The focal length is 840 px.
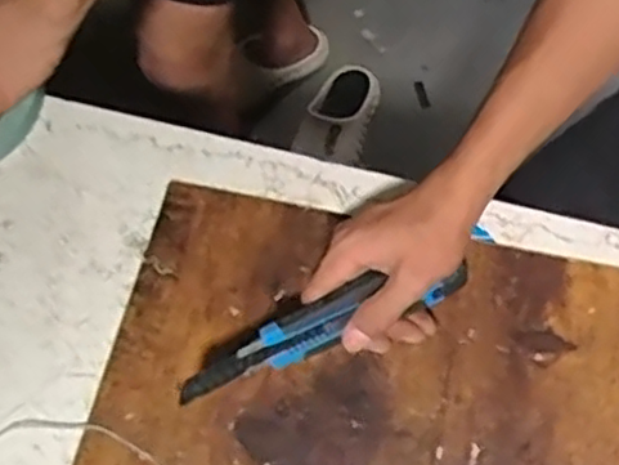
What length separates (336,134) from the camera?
148.5cm

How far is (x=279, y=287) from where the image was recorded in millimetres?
594

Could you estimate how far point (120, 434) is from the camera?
1.864ft

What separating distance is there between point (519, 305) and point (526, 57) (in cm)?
17.8

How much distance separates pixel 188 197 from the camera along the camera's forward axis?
625 millimetres

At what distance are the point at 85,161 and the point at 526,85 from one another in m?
0.338

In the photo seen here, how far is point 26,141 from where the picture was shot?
65.7 centimetres

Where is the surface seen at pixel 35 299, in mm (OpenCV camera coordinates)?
(-193, 47, 616)

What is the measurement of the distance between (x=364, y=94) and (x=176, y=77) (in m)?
0.682

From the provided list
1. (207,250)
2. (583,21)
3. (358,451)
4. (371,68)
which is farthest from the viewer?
(371,68)

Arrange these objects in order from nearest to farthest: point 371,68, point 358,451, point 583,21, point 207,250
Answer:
point 583,21
point 358,451
point 207,250
point 371,68

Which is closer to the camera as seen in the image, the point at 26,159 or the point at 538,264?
the point at 538,264

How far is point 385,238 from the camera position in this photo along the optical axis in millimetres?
512

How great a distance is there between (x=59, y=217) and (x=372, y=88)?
1005 mm

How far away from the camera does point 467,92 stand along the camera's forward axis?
1.597m

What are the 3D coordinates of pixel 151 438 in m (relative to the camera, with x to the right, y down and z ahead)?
(-0.102, 0.134, 0.564)

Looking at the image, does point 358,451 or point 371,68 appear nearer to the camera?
point 358,451

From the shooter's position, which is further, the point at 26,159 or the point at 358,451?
the point at 26,159

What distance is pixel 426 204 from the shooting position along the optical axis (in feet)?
1.697

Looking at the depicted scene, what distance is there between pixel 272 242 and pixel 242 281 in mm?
35

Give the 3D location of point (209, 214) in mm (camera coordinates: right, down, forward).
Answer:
(-72, -14, 620)

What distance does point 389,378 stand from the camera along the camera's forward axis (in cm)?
56.0
